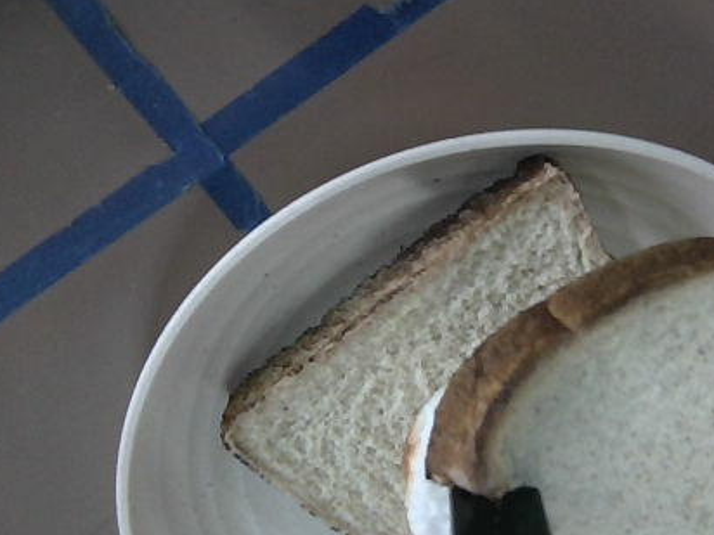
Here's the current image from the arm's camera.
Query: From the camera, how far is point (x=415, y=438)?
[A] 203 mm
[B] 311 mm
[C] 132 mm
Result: A
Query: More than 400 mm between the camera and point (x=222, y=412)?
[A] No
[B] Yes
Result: A
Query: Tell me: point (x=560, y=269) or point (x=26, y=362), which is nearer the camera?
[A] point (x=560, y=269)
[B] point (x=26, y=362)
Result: A
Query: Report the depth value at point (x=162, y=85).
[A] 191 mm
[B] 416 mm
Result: A
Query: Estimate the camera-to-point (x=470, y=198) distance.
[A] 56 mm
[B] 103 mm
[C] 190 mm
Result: C
